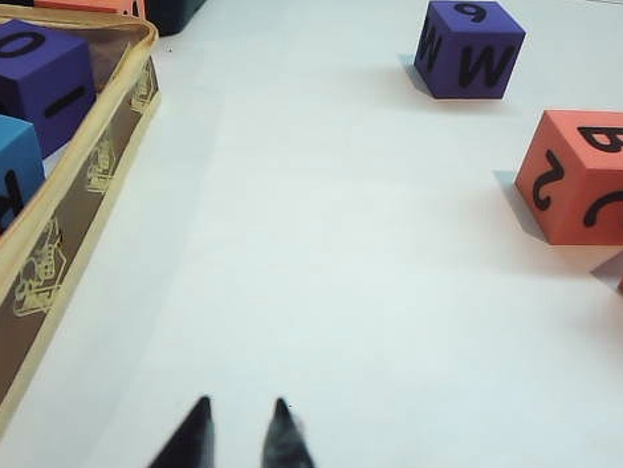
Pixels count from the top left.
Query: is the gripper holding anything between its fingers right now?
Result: no, it's empty
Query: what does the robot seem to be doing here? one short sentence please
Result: it seems to be picking up lettered blocks and sorting them into or out of a box.
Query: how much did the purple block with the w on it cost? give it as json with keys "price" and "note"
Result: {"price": null, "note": "can't tell the price from a photo"}
Query: By how much should the gripper move forward to bring its tips level with the tan-rimmed box at (x=64, y=260)?
Result: 13.9 centimeters.
Query: how much do we shift the wrist sideways to center the fingers on the tan-rimmed box at (x=64, y=260)
Result: I'd say 9.1 centimeters left.
